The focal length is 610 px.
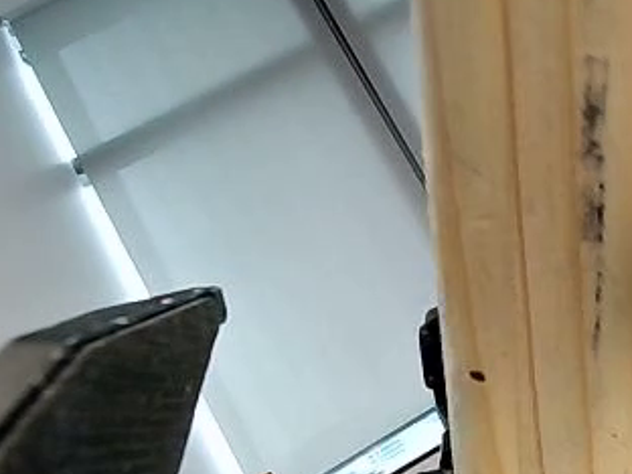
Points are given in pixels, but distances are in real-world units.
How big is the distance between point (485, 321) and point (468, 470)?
0.026 m

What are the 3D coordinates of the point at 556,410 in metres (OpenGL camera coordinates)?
(0.034, -0.025, -0.083)

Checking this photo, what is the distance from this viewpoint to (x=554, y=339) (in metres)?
0.079

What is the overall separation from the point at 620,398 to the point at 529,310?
21 mm

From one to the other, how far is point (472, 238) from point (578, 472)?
0.042m

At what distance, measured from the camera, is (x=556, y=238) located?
74mm

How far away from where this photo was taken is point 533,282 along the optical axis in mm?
77

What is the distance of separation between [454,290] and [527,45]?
32 mm

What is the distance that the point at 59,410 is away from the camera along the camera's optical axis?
7.1cm

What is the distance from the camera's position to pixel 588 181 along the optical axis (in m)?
0.071

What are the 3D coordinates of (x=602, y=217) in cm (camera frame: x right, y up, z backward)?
(3.6, 0.3, -7.2)

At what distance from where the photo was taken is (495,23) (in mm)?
66

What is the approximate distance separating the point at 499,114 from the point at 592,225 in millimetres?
19

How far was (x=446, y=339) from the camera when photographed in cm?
8.3

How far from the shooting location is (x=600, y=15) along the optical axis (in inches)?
2.53

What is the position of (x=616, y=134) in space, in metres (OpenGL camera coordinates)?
(0.035, 0.012, -0.069)

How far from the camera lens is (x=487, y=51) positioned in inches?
2.66
